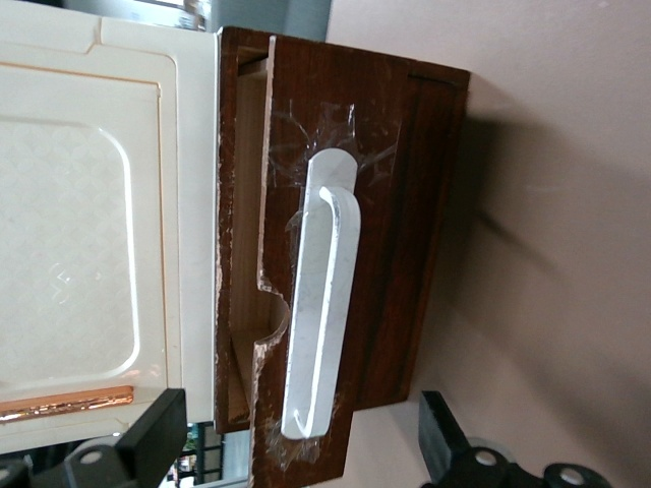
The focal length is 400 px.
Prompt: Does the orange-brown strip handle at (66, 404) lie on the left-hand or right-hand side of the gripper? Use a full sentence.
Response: Relative to the gripper, the orange-brown strip handle at (66, 404) is on the left.

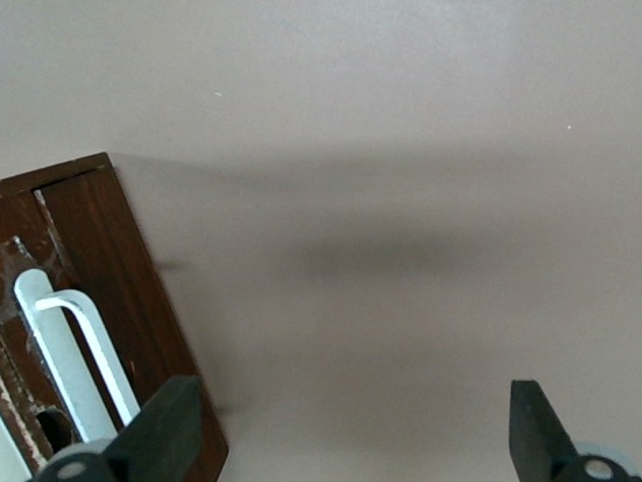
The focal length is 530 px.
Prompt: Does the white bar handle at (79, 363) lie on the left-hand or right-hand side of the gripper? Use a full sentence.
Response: Relative to the gripper, the white bar handle at (79, 363) is on the left.

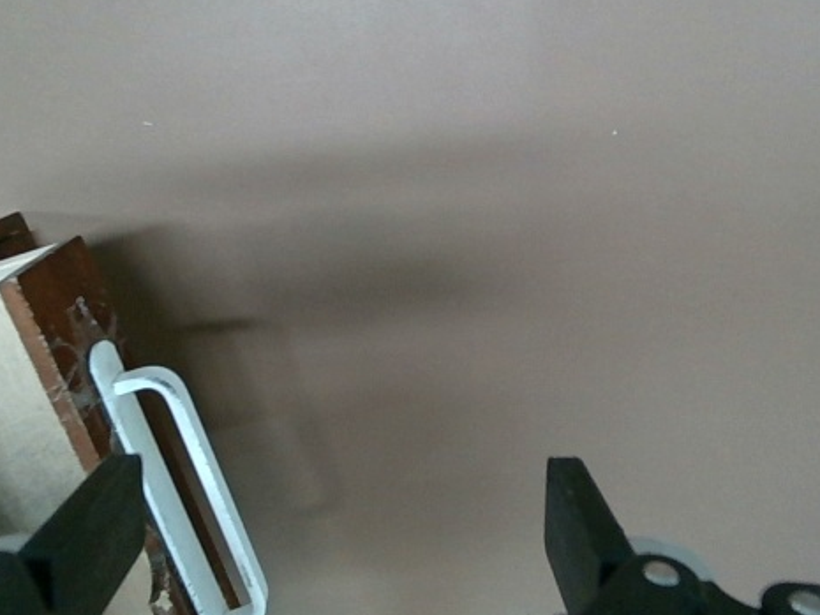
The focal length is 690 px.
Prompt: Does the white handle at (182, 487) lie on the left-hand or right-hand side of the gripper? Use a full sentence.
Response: Relative to the gripper, the white handle at (182, 487) is on the left.

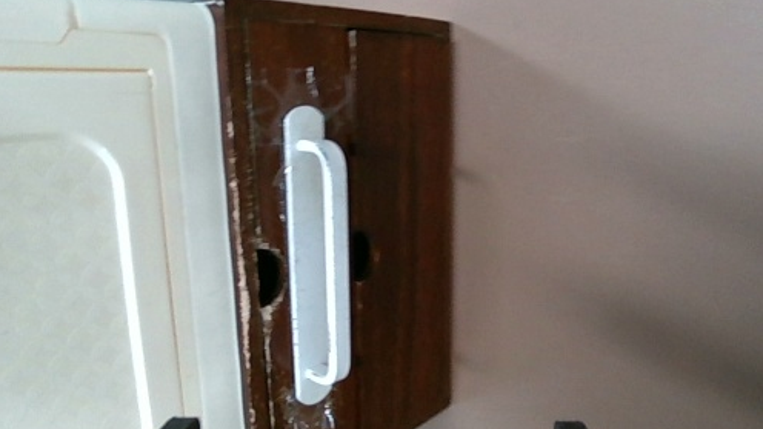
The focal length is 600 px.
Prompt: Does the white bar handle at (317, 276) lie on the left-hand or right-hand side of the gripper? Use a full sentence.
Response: Relative to the gripper, the white bar handle at (317, 276) is on the left.

